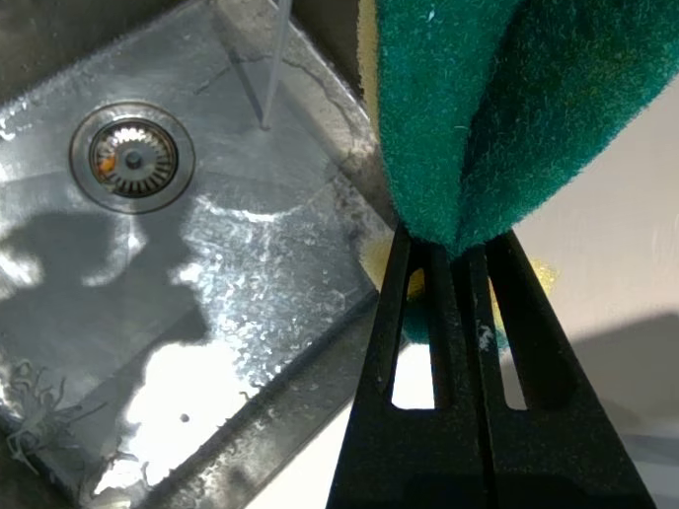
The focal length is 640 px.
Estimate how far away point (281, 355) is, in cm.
63.4
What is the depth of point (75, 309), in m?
0.583
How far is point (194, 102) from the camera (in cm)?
66.2
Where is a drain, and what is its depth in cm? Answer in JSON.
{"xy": [133, 159], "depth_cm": 63.0}
